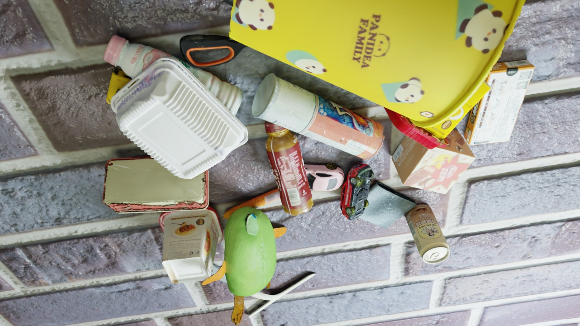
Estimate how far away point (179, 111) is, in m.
0.565
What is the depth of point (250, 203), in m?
0.815
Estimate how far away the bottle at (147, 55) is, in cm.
61.1
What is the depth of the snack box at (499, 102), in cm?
71.2
